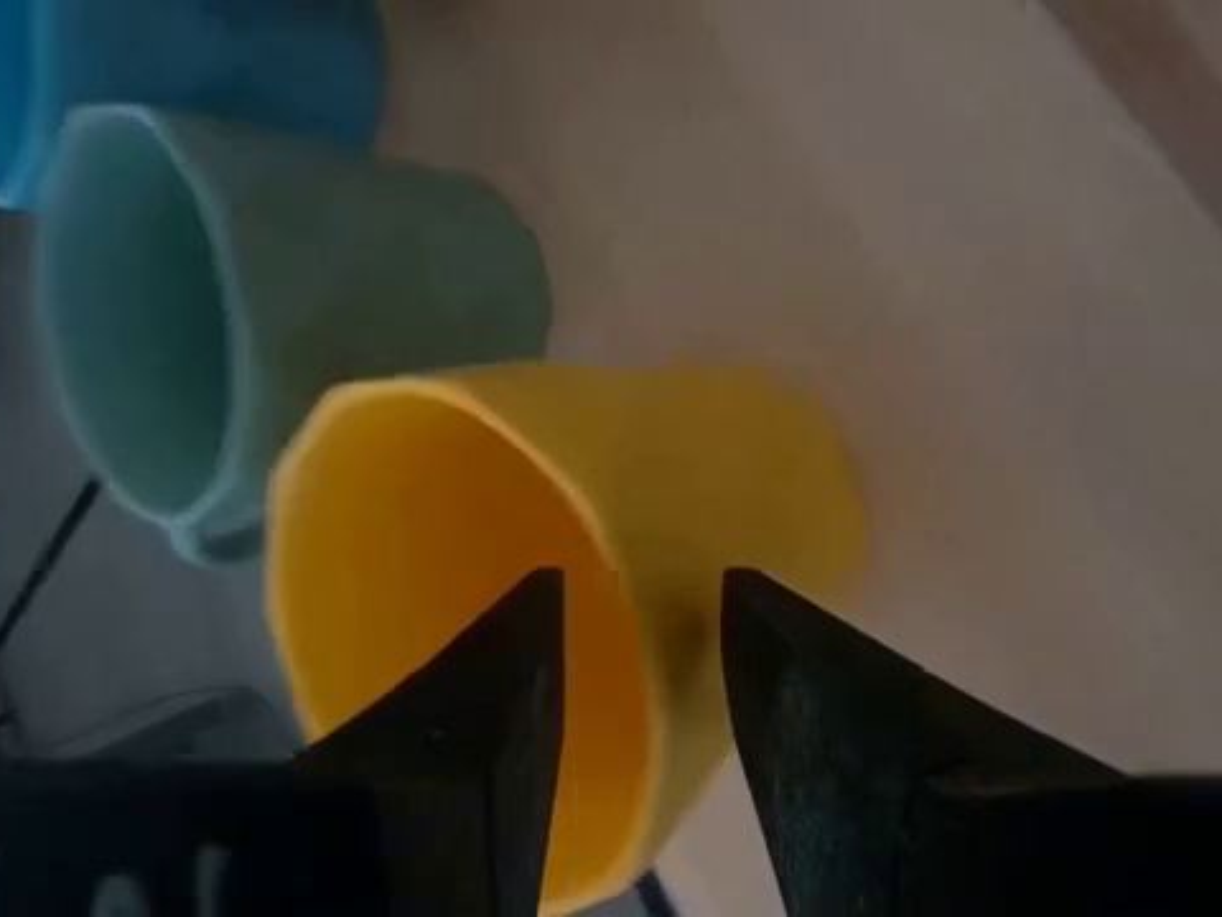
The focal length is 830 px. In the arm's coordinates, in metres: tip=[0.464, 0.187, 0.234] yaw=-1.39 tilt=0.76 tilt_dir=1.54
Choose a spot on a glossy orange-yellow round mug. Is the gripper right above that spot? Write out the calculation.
Glossy orange-yellow round mug: at (439, 523)
Where the gripper would land: (660, 609)
Offset right in the picture ≈ -0.065 m
Offset up in the picture ≈ -0.003 m
Picture right, in the arm's axes = (cos(yaw), sin(yaw)) = (cos(-1.39), sin(-1.39)) = (0.180, -0.984)
Picture up, in the arm's axes = (-sin(yaw), cos(yaw)) = (0.984, 0.180)
Move = offset right × picture right + offset up × picture up = -0.065 × (0.180, -0.984) + (-0.003) × (0.984, 0.180) = (-0.015, 0.063) m
New position = tip + move = (0.464, 0.187) + (-0.015, 0.063) = (0.449, 0.250) m
Distance to move = √((-0.015)² + 0.063²) = 0.065 m
Lined up (within 0.02 m)? 0.065 ≥ 0.02, so no
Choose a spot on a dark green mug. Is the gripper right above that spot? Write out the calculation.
Dark green mug: at (248, 304)
Where the gripper would land: (660, 609)
Offset right in the picture ≈ -0.083 m
Offset up in the picture ≈ 0.040 m
Picture right, in the arm's axes = (cos(yaw), sin(yaw)) = (cos(-1.39), sin(-1.39)) = (0.180, -0.984)
Picture up, in the arm's axes = (-sin(yaw), cos(yaw)) = (0.984, 0.180)
Move = offset right × picture right + offset up × picture up = -0.083 × (0.180, -0.984) + 0.040 × (0.984, 0.180) = (0.024, 0.089) m
New position = tip + move = (0.464, 0.187) + (0.024, 0.089) = (0.488, 0.276) m
Distance to move = √(0.024² + 0.089²) = 0.092 m
Lined up (within 0.02 m)? 0.092 ≥ 0.02, so no
